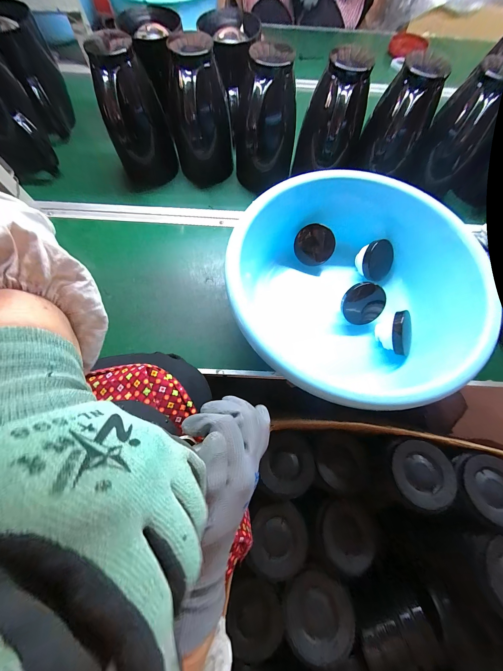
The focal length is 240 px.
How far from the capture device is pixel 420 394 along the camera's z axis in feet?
0.959

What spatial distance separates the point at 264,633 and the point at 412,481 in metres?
0.375

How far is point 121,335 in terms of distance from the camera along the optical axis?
0.444m

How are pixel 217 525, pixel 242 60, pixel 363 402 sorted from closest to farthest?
pixel 217 525
pixel 363 402
pixel 242 60

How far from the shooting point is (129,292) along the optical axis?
491mm

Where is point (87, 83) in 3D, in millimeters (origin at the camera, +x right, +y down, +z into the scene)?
(-430, -661, 640)

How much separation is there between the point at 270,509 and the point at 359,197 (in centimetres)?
60.8

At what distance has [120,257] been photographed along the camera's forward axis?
515 mm

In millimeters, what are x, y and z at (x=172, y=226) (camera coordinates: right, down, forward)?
(-173, -241, 537)

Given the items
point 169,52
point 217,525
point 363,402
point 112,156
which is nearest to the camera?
point 217,525

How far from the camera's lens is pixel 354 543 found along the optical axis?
1.504 feet

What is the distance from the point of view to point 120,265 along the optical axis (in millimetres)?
510

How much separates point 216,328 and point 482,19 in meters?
1.281

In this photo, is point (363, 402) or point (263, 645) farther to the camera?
point (263, 645)

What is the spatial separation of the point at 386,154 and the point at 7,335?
0.656 meters

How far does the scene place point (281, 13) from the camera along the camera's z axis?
0.732 m

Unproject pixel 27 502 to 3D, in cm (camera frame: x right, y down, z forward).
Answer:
(-7.7, 5.7, 8.3)

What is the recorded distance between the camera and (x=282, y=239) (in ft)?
1.556

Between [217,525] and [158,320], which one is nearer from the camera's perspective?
[217,525]

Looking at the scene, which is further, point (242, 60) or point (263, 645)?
point (242, 60)

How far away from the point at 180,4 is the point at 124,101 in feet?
1.145

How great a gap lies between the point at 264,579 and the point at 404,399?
447 millimetres

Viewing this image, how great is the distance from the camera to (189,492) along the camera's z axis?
13.3cm
